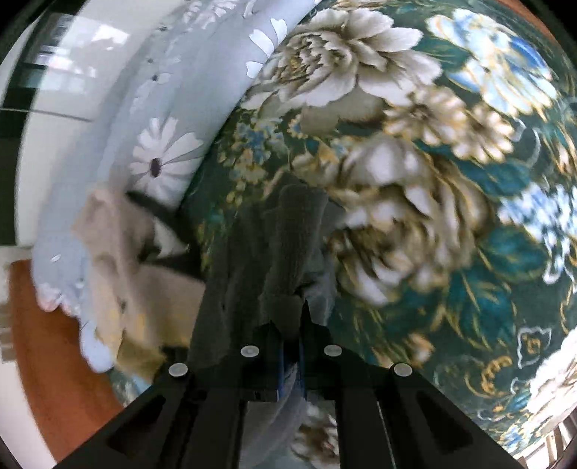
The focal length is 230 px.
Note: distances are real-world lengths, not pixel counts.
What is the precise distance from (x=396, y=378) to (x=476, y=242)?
0.555ft

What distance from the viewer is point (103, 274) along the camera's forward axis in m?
0.28

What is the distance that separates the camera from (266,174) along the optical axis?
270mm

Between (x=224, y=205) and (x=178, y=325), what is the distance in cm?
18.7

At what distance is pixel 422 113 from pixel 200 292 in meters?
0.34

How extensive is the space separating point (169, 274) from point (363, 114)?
0.32 meters

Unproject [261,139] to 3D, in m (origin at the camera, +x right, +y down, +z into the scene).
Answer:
(-0.035, -0.123, 0.276)

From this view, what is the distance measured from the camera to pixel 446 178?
0.559ft

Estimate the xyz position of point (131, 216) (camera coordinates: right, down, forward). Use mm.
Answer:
(-246, -32, 297)

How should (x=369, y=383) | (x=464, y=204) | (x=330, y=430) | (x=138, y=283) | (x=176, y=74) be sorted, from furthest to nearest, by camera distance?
(x=176, y=74) > (x=138, y=283) > (x=330, y=430) > (x=464, y=204) > (x=369, y=383)

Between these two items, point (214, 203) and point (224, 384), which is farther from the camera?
point (214, 203)

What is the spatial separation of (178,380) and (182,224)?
31.3 centimetres

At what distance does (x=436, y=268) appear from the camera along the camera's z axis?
6.82 inches

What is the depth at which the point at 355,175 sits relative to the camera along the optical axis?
0.22 m

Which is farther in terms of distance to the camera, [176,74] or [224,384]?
[176,74]

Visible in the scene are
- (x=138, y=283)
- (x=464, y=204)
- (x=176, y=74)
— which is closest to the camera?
(x=464, y=204)

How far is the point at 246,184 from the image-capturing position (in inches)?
11.20

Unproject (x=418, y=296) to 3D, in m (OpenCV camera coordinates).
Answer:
(0.120, 0.055, 0.180)

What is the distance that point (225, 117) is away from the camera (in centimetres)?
30.0

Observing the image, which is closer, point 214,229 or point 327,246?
point 327,246

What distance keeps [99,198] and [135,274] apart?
0.614 feet

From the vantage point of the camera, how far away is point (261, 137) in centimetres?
27.6

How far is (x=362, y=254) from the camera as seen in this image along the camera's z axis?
0.687 ft
